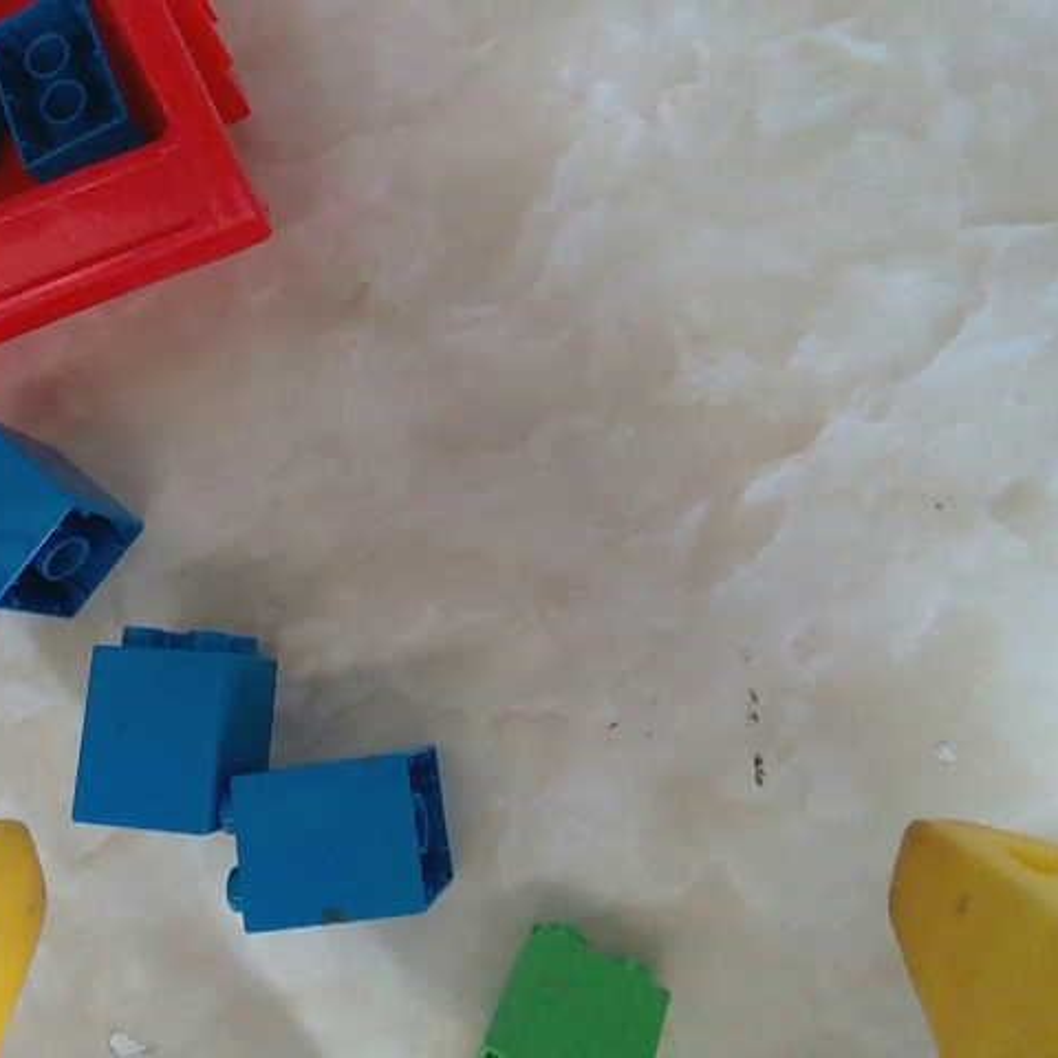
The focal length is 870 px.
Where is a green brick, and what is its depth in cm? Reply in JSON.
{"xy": [578, 1003], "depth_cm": 17.4}
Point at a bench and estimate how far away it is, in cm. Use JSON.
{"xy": [816, 441], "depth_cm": 20.5}
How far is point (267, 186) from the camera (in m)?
0.243
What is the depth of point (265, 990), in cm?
20.4
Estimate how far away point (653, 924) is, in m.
0.192
